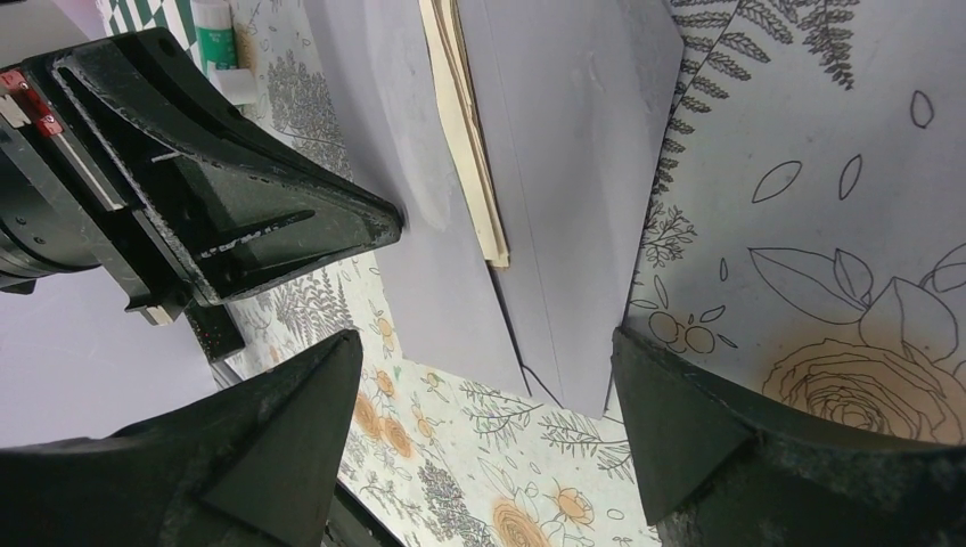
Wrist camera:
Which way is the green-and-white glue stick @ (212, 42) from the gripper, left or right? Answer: left
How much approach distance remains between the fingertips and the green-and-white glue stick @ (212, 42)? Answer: 20.6 cm
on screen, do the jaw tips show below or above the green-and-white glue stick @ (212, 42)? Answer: below
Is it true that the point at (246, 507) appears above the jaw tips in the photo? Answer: no
